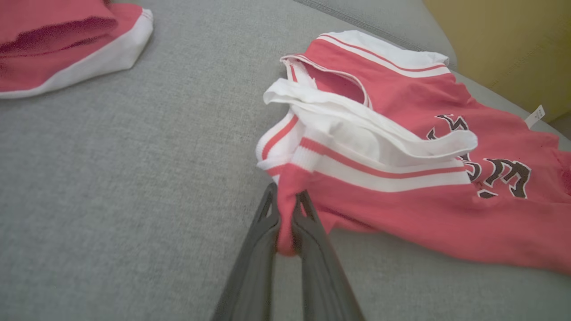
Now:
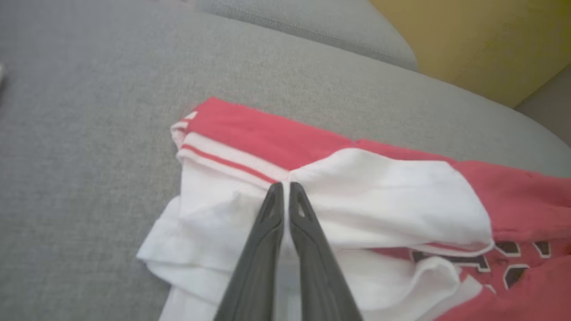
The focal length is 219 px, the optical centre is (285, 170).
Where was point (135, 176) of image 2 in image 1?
[243, 98]
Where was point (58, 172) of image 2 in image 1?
[198, 86]
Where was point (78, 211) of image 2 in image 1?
[212, 110]
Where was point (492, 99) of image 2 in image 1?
[526, 109]
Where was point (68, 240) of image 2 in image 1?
[208, 124]
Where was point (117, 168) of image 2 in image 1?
[232, 91]
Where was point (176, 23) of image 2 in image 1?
[258, 0]
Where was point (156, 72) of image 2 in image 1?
[250, 35]
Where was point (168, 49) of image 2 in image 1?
[256, 19]
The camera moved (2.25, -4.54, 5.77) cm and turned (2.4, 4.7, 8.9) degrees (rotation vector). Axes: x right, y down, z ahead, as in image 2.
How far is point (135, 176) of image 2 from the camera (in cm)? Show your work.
Match in image 1: (243, 98)
Lens distortion: small
With the camera's turn undone = (243, 98) rotated by (-2.4, -4.7, -8.9) degrees = (215, 115)
Parallax in x = 215 - 135 = 80 px
Pixels from centre = 215 - 285 = -70 px
Depth = (focal length × move right - pixels from centre × move ahead) / parallax = (219 × 2.25 - (-70) × 5.77) / 80 = (492.75 - (-403.9)) / 80 = 896.65 / 80 = 11.2 cm
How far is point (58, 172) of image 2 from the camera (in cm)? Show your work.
Match in image 1: (198, 86)
Lens distortion: too large to triangulate
Depth by eye ≈ 10.0 cm
